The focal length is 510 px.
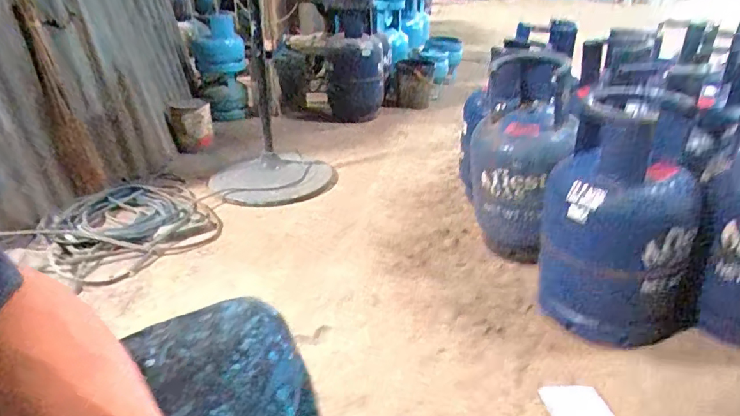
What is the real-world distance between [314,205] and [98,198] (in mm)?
743

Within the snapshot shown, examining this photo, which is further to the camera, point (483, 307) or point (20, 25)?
point (20, 25)

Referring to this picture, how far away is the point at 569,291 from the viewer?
3.950ft

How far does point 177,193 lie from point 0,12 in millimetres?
769

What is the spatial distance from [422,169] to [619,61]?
2.685 ft

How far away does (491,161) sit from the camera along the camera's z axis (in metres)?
1.430

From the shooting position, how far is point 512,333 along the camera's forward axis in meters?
1.219

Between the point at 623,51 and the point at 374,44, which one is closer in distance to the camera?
the point at 623,51

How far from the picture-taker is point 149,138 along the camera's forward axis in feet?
6.926

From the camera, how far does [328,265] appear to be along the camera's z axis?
4.863ft

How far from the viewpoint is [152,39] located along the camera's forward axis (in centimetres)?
227.1

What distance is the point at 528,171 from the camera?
4.274 feet

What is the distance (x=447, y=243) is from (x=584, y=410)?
711mm

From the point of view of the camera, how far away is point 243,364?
371 mm

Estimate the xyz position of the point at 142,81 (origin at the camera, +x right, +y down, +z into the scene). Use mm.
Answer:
(-966, -539, 2158)

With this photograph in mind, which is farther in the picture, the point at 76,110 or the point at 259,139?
the point at 259,139

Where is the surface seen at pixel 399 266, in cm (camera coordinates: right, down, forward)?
(8.4, 16.9, 147.1)

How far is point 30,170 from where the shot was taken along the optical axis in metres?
1.628

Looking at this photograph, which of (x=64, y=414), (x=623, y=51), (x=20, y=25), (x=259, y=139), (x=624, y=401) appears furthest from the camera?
(x=259, y=139)

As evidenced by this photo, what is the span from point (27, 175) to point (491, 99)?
58.39 inches

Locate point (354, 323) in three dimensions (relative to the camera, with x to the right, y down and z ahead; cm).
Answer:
(-3.8, 27.9, 123.0)

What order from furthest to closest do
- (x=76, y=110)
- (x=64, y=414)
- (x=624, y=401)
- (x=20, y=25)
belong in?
(x=76, y=110) → (x=20, y=25) → (x=624, y=401) → (x=64, y=414)

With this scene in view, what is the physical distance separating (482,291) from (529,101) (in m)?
0.551
